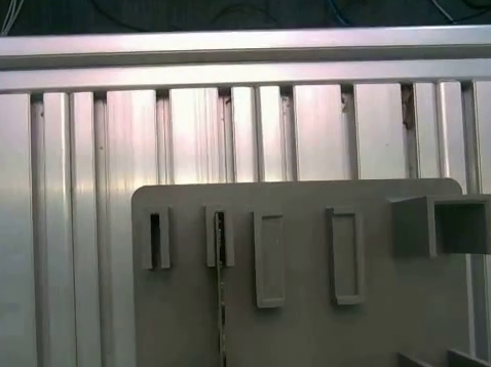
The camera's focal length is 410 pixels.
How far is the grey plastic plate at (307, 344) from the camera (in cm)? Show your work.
Real size ≈ 20.4 cm
Edges: (137, 327), (467, 317)
Size in pixels = √((467 − 137)² + (327 − 317)²) = 330 px
Distance from the camera = focal length × real size / size in pixels = 410 × 20.4 / 330 = 25.3 cm
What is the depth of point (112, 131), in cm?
25.7
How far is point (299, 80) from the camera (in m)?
0.26
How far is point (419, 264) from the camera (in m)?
0.25
